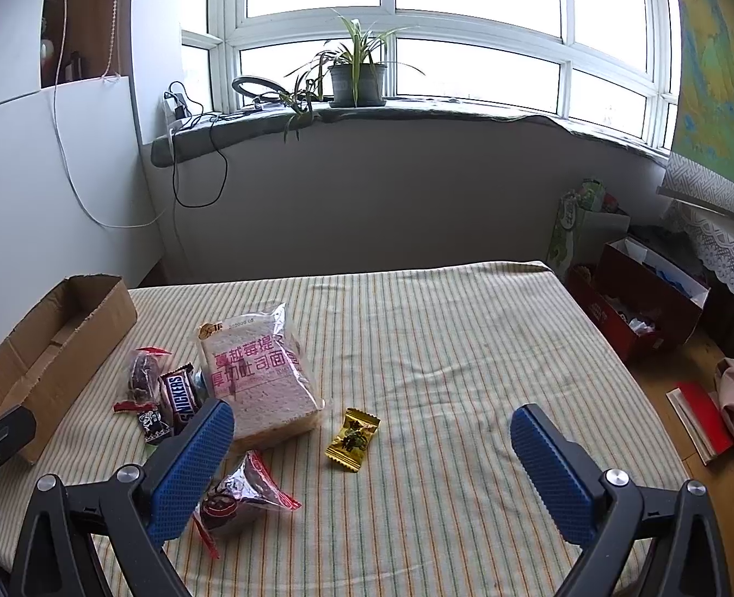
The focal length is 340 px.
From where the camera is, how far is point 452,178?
753 mm

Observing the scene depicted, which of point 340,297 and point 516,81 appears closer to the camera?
point 340,297

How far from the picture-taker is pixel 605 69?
3.599 feet

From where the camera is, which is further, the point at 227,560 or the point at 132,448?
the point at 132,448

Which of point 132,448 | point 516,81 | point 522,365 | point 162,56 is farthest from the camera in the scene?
point 516,81

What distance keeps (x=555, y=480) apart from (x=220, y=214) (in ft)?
2.779

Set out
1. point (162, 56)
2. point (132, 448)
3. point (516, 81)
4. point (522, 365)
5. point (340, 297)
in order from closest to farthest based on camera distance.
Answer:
point (132, 448) < point (522, 365) < point (340, 297) < point (162, 56) < point (516, 81)

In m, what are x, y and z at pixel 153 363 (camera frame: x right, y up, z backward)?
(-0.220, -0.065, -0.290)

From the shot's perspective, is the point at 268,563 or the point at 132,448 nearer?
the point at 268,563

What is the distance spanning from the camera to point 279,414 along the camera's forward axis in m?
0.228

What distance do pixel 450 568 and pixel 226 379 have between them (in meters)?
0.211

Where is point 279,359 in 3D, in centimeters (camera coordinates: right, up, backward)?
(-6.7, -4.7, -24.8)

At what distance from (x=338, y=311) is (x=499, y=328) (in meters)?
0.183

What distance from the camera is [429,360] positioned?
31.7 cm

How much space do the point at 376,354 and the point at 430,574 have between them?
209 mm

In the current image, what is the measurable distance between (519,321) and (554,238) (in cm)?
64.1

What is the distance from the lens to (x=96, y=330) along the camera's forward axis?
292 millimetres

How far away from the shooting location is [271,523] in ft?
0.610

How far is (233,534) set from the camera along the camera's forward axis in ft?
0.578

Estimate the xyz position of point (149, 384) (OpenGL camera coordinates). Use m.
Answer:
(-0.213, -0.083, -0.270)

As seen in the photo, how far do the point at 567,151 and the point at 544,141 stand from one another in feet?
0.261

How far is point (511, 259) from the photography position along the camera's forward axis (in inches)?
35.10

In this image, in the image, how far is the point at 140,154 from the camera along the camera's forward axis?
0.657 m
